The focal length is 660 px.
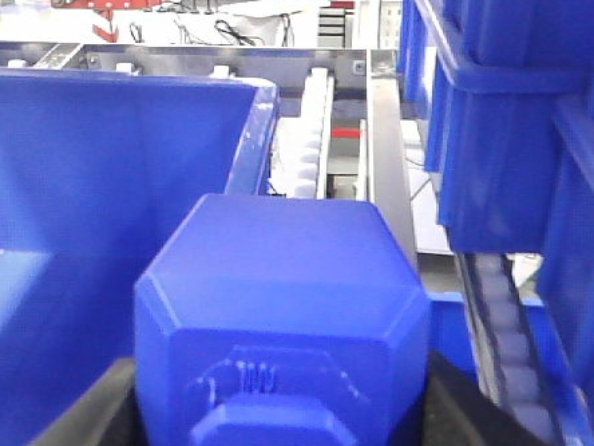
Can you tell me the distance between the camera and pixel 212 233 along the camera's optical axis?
121 mm

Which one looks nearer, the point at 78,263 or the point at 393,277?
the point at 393,277

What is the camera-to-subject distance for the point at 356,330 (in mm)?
91

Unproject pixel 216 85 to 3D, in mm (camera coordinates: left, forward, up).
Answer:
(61, 504, 105)

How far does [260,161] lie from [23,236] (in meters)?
0.291

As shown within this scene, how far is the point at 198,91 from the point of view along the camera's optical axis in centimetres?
50.6

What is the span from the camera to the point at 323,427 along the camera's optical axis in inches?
3.51

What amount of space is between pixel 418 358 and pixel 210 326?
0.031 meters

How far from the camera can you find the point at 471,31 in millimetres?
534

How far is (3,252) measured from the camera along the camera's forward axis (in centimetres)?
59.9

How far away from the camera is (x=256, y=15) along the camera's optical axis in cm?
170.2

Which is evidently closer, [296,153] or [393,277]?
[393,277]

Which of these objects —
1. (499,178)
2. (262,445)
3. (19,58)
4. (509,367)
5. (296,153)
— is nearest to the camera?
(262,445)

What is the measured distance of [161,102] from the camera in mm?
511

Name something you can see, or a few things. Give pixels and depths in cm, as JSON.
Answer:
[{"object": "large blue bin", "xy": [44, 153], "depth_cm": 54.3}, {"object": "white roller track", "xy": [312, 139], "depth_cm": 81.5}]

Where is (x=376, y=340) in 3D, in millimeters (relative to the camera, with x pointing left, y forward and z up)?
(-11, 90, -16)

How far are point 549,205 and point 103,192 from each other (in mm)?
372

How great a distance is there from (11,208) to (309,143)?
36.3 centimetres
